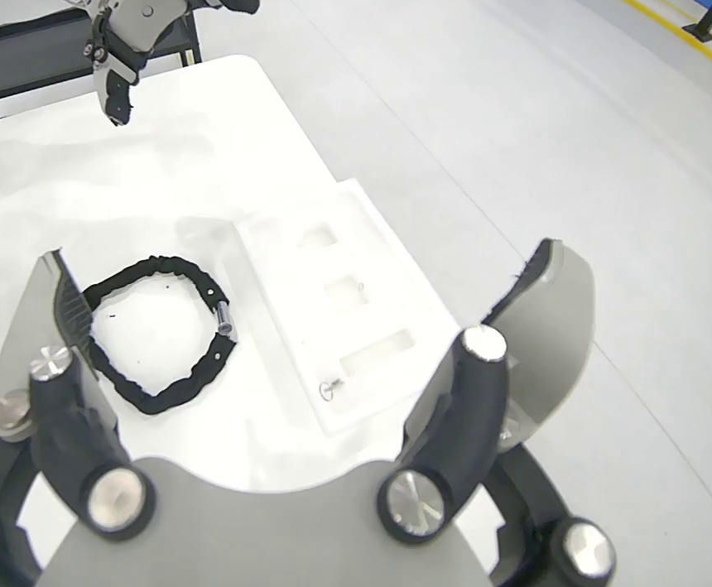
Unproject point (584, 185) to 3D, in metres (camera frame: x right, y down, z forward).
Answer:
(0.820, -0.386, 1.522)

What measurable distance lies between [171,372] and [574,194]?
1499 millimetres

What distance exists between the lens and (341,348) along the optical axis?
49.6 centimetres

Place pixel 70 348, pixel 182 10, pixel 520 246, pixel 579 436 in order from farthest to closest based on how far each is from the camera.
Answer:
pixel 520 246, pixel 579 436, pixel 182 10, pixel 70 348

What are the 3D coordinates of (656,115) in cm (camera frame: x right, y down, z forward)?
(127.6, -74.5, 174.7)

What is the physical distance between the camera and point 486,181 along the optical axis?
1.46m

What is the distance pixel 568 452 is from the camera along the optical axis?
113.9 centimetres

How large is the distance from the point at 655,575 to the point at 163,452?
1190 millimetres

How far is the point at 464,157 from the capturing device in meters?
1.49

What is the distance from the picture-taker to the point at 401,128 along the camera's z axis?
1.51 metres

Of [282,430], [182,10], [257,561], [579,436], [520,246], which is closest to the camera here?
[257,561]

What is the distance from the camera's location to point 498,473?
0.09 metres

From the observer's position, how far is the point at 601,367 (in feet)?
4.09

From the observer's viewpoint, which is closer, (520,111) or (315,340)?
(315,340)

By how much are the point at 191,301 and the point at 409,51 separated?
5.517ft

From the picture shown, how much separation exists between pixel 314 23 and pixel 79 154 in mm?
1561

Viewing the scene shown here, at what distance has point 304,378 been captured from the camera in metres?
0.51

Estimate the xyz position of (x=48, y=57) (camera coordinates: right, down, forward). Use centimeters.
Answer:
(-80.9, -61.3, 82.8)

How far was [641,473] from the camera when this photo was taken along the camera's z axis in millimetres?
1148

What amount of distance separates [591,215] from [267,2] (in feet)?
5.66

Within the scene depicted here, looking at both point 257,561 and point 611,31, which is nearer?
point 257,561

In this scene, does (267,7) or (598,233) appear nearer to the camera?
(598,233)

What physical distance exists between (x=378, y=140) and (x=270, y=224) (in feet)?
3.48
